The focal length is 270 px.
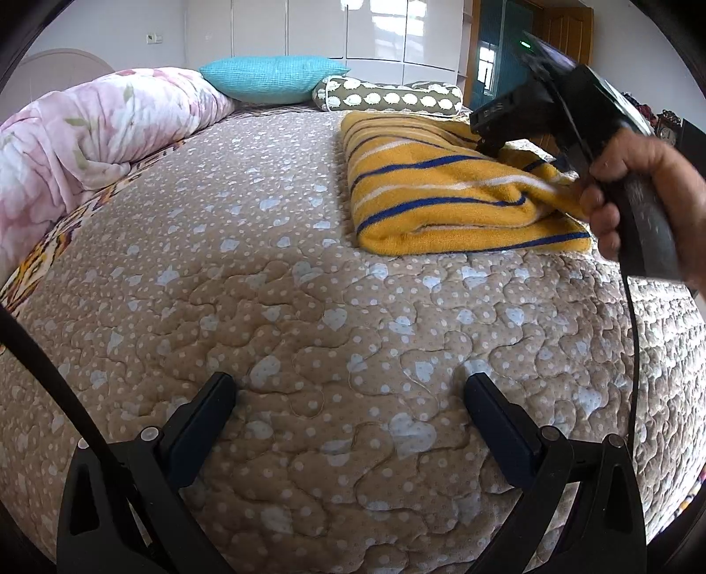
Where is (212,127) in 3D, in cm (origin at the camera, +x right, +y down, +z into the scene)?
(-33.5, -40.4, 49.4)

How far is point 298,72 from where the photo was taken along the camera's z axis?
0.532 metres

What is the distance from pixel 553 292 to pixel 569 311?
0.054 feet

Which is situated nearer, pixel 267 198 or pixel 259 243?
pixel 259 243

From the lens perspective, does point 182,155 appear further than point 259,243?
Yes

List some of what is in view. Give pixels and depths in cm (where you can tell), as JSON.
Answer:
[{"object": "quilted beige bedspread", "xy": [273, 309], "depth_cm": 12.9}, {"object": "olive spotted bolster", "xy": [388, 95], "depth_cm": 55.8}, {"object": "rolled pink floral duvet", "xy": [96, 133]}, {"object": "teal pillow", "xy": [269, 77], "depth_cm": 52.6}]

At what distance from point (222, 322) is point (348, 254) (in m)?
0.080

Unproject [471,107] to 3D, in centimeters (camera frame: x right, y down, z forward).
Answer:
(128.2, -203.0, 218.8)

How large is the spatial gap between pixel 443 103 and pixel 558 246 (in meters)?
0.649

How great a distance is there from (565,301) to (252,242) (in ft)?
0.677

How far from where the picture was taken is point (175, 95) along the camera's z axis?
375 millimetres

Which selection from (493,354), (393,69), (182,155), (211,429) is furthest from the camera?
(393,69)

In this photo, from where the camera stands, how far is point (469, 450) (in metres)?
0.082

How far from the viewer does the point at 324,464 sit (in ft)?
0.263

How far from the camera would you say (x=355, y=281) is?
143 mm

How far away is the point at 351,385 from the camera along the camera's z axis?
0.336ft

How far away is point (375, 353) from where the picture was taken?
0.113 metres

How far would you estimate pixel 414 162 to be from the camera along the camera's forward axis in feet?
0.541
